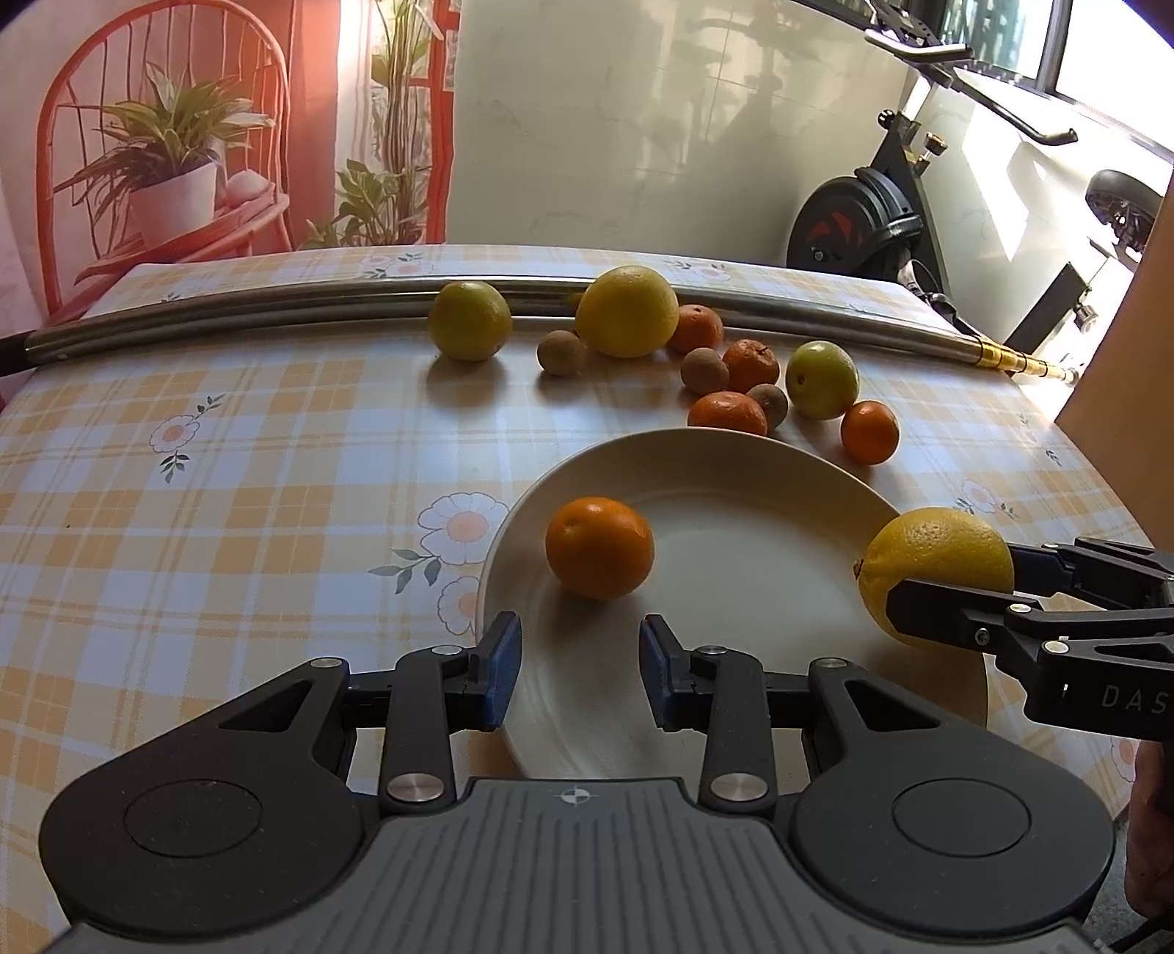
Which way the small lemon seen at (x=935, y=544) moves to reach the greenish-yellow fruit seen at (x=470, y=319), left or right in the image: left.
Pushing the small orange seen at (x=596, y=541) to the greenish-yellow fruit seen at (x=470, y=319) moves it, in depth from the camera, farther
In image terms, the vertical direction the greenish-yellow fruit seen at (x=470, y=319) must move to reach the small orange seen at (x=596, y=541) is down.
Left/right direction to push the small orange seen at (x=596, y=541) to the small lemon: right.
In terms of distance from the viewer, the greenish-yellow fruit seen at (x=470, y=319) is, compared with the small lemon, farther.
